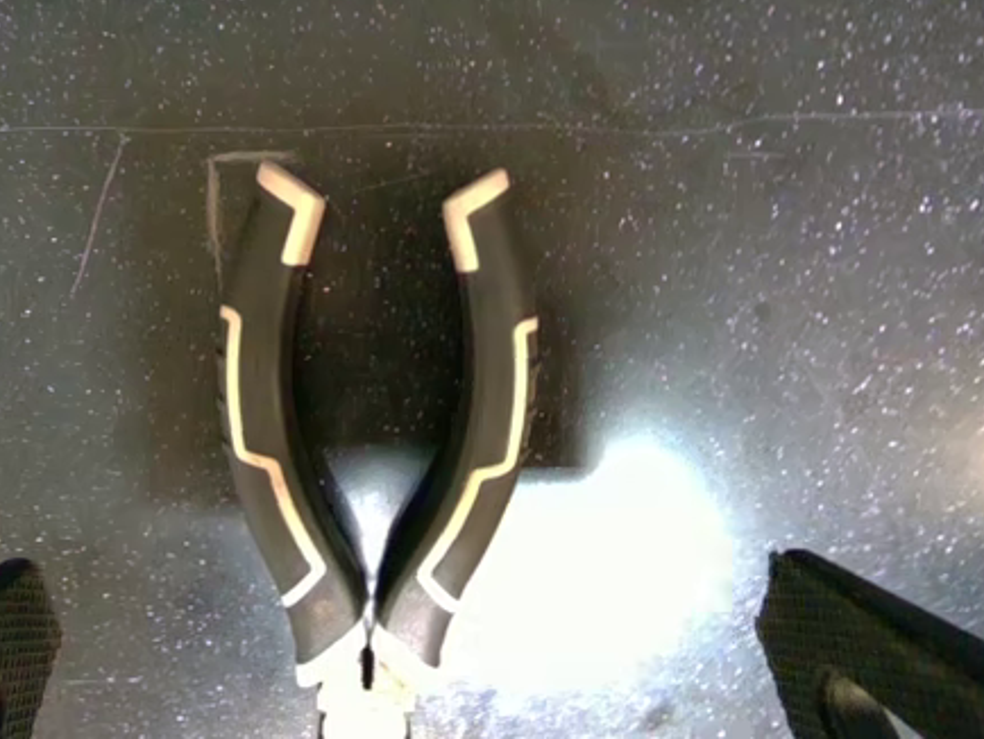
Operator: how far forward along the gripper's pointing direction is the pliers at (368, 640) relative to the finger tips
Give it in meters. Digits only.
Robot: 0.028
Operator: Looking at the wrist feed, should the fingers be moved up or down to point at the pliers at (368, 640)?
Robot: down
